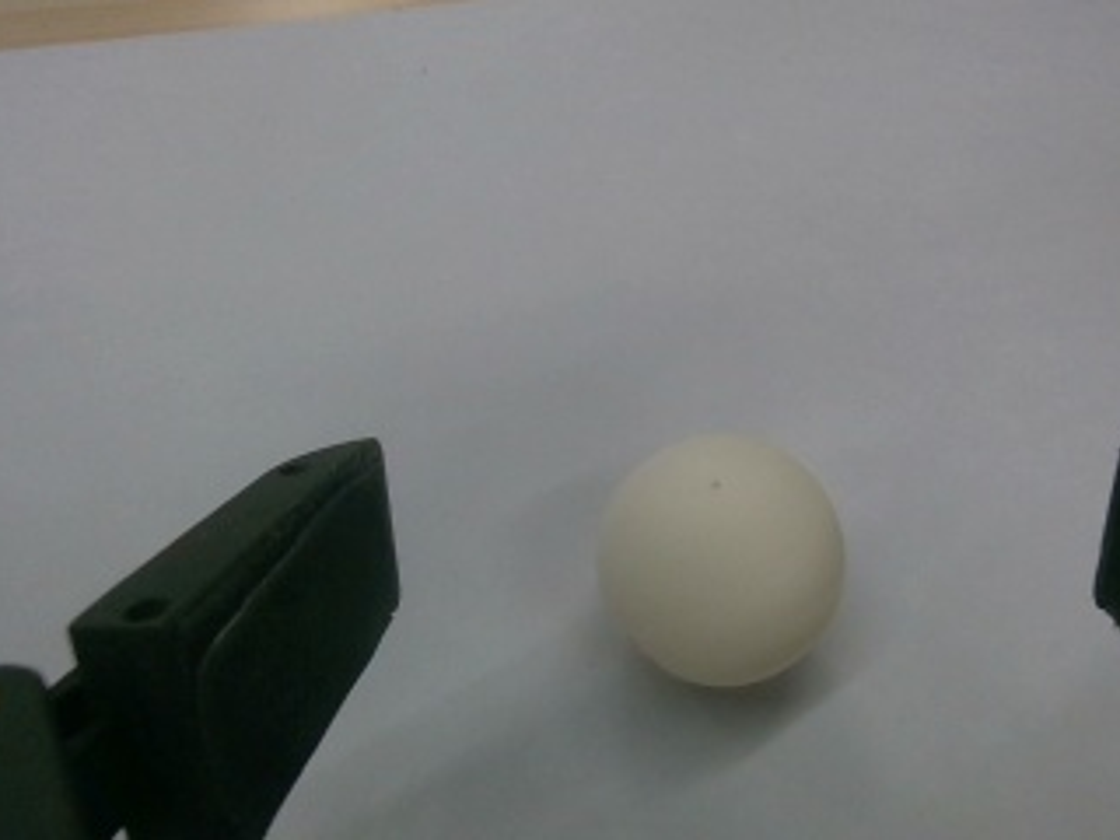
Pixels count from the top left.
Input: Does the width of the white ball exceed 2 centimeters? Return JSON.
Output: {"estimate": true}
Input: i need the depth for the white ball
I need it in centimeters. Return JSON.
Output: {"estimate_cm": 11}
